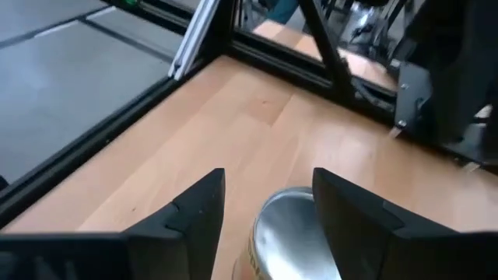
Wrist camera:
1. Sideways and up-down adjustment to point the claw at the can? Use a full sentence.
In the wrist camera view, aligning the jaws with the can takes a move of 10 mm to the right and 39 mm down.
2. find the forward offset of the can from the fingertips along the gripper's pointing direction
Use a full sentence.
Depth-wise, along the approach, the can lies in front of the fingers by 24 mm.
